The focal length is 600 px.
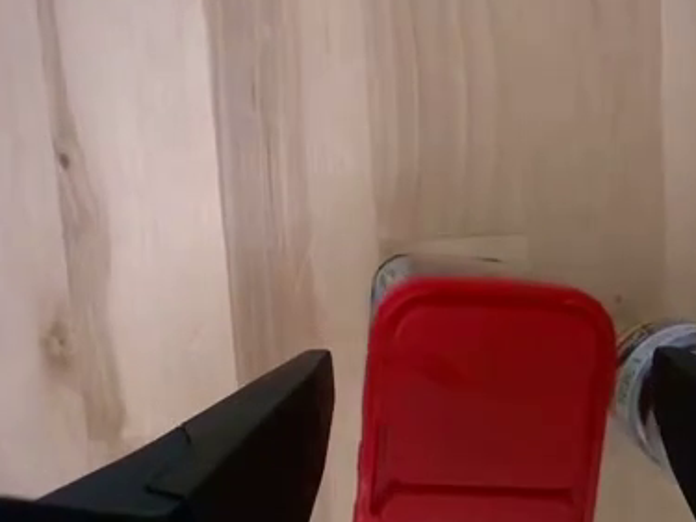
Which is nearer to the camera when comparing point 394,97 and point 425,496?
point 425,496

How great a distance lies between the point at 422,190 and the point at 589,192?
5.4 cm

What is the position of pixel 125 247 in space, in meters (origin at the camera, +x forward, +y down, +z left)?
(0.191, -0.004, 0.066)

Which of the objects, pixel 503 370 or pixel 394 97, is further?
pixel 394 97

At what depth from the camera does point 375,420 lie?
11.0cm

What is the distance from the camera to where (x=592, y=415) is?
109mm

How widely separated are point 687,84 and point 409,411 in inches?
5.79

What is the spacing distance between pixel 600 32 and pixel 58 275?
0.597 feet

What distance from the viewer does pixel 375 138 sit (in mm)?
186

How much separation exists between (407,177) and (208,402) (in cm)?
9.4

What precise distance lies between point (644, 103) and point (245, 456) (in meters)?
0.168

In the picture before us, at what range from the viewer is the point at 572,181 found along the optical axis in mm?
185

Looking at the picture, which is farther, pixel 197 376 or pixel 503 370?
pixel 197 376

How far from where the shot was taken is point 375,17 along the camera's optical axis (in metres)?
0.183

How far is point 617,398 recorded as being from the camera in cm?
15.9

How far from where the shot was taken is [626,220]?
7.28 inches

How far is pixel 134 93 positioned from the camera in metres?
0.187

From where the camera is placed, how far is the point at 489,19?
0.182 meters

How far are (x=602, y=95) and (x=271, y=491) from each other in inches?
6.23

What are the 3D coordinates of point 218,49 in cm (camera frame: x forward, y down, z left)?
(18.5, -6.2, 3.8)

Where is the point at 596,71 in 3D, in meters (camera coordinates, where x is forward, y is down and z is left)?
(0.181, -0.060, -0.078)
